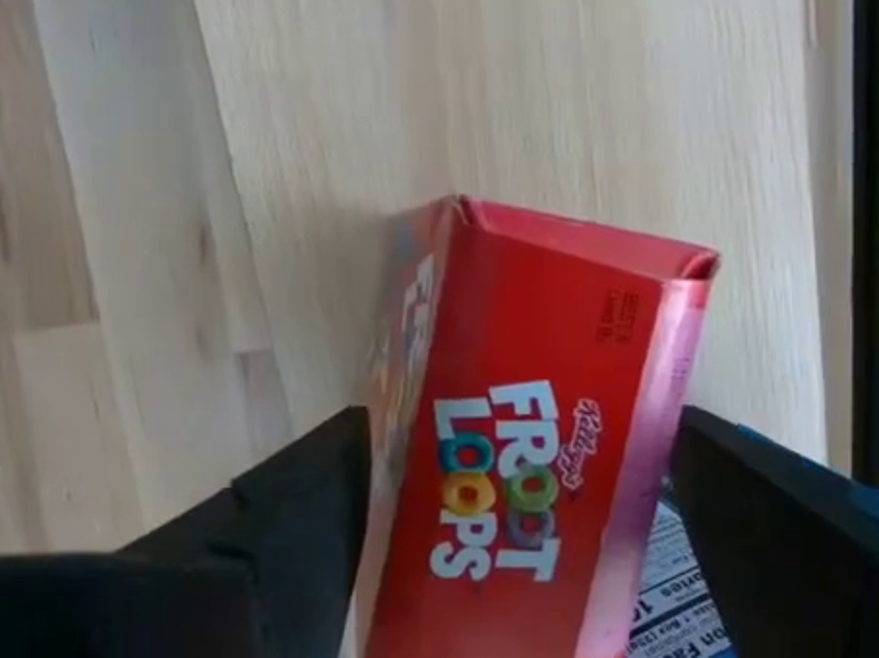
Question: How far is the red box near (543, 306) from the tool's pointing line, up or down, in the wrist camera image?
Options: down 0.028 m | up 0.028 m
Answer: up 0.028 m

